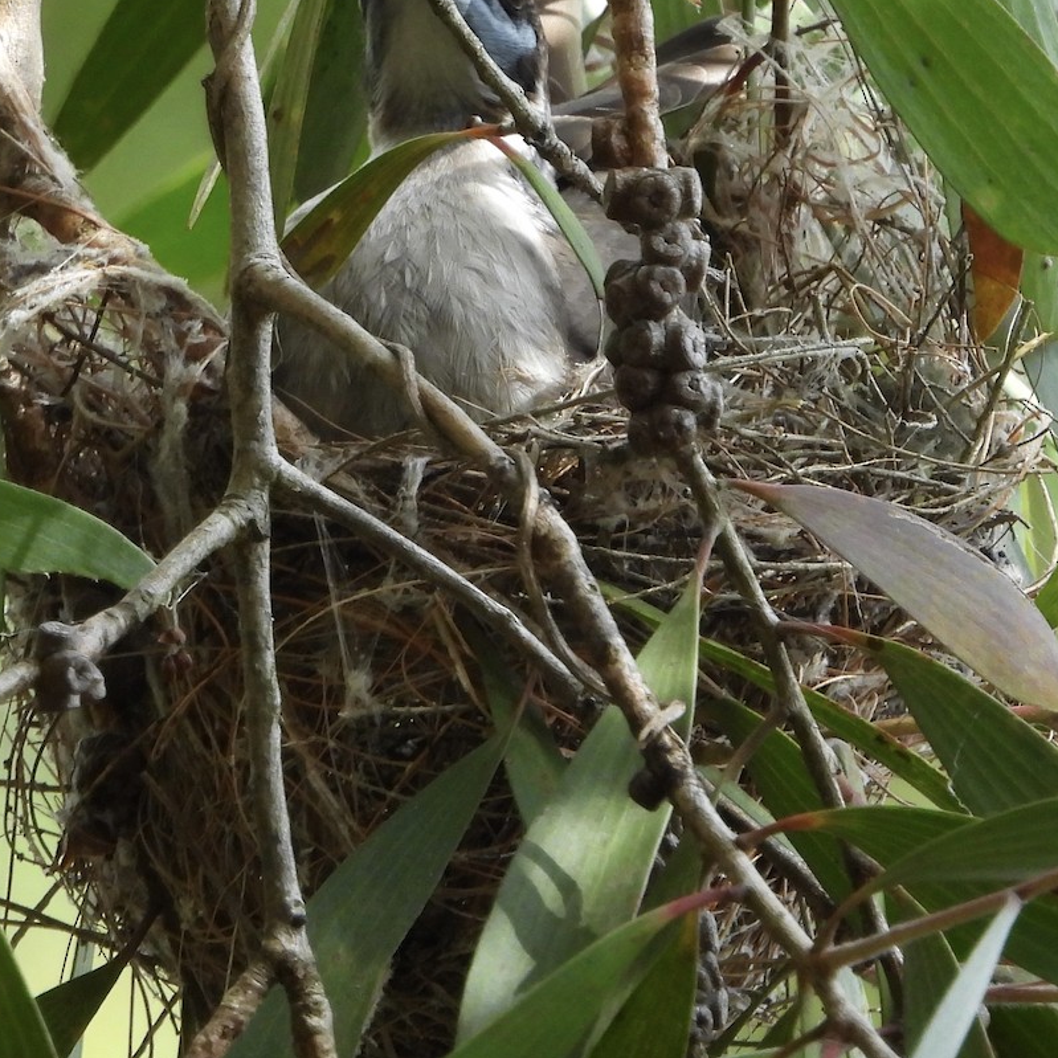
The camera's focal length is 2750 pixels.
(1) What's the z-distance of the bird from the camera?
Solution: 21 inches
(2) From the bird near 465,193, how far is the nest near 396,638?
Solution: 5 inches
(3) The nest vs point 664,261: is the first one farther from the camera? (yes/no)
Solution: Yes
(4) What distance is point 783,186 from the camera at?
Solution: 20 inches
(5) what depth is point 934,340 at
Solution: 19 inches
